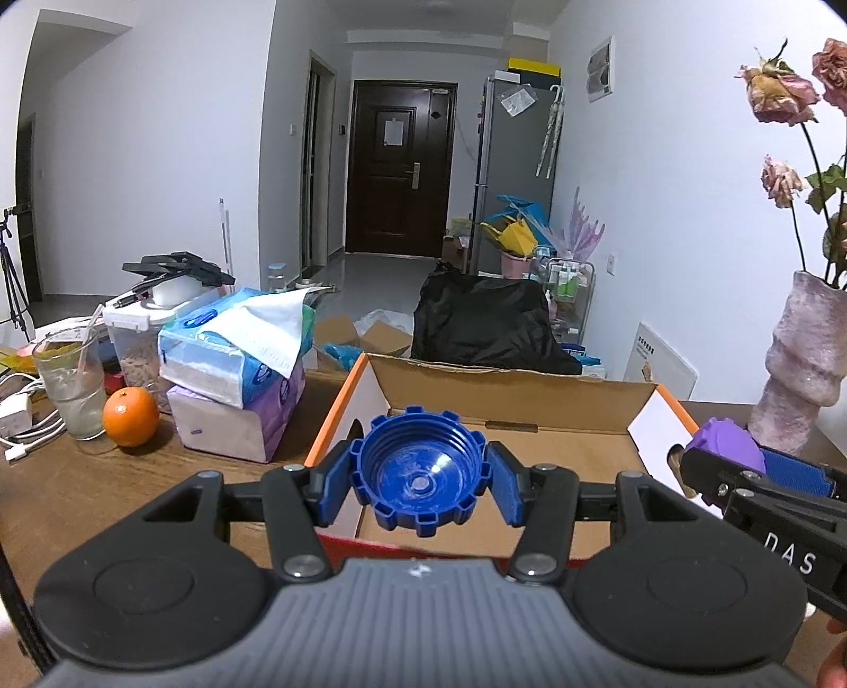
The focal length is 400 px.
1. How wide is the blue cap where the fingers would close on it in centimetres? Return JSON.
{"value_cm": 4.8}
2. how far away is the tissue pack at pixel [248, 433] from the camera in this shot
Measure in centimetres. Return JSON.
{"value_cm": 31.6}
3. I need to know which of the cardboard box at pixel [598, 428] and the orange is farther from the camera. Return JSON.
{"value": "cardboard box"}
